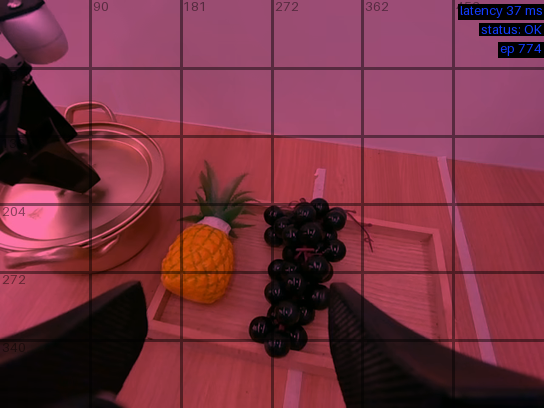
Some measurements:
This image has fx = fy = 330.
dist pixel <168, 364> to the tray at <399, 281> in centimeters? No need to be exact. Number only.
23
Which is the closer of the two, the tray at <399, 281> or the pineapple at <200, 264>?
pineapple
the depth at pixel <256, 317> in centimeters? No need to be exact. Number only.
28
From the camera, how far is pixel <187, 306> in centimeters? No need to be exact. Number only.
30
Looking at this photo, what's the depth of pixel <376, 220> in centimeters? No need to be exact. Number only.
35
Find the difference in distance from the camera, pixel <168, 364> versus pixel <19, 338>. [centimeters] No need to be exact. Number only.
20
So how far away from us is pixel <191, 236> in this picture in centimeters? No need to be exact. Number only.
28
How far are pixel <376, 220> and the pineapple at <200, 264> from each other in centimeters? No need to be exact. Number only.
19
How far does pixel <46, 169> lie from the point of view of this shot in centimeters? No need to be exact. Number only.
25
